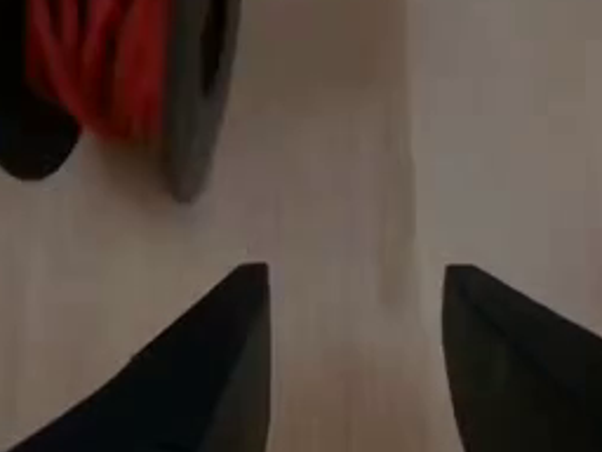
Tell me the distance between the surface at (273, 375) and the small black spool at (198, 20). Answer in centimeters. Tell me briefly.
Roughly 7.5 cm in a straight line.

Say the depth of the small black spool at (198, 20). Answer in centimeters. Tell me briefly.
It's about 14.3 cm away.

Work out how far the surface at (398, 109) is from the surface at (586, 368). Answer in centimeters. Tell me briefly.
It comes to 11.0 cm.

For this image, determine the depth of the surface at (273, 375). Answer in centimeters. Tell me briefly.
Maybe 16.3 cm.

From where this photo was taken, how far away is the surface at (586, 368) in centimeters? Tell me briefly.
Roughly 7.5 cm.

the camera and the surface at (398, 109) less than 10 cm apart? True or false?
False.

